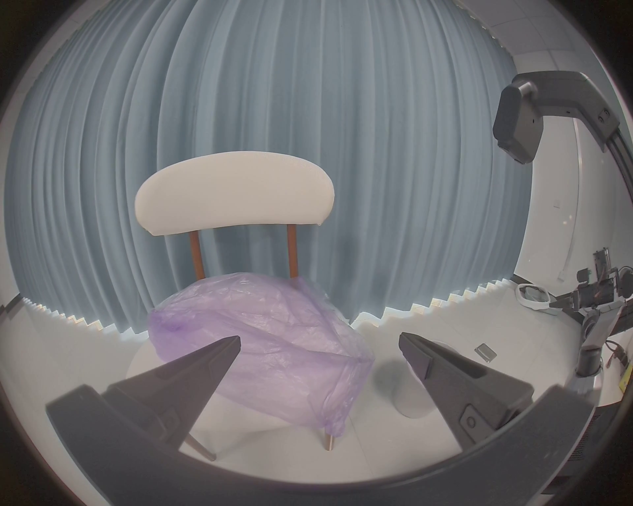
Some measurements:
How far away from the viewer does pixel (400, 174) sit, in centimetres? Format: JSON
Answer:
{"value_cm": 67.5}
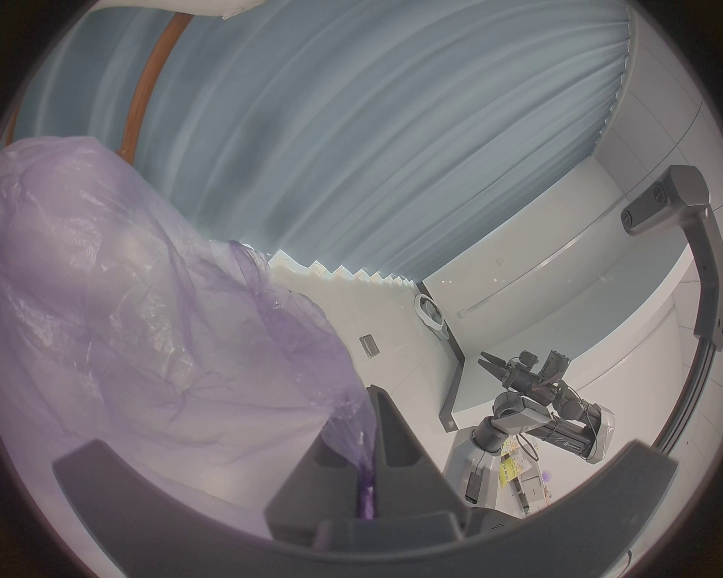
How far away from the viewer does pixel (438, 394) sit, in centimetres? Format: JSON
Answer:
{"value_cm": 124.6}
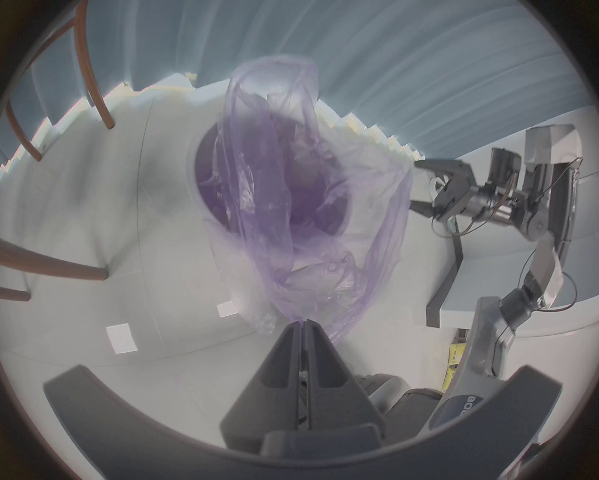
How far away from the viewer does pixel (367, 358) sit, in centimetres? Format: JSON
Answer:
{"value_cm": 50.8}
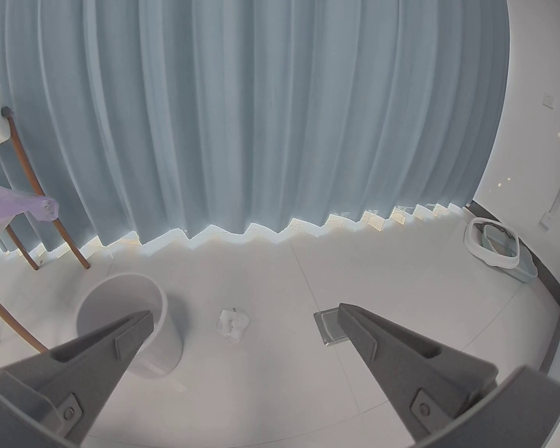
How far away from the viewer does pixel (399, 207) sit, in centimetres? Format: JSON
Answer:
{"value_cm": 106.9}
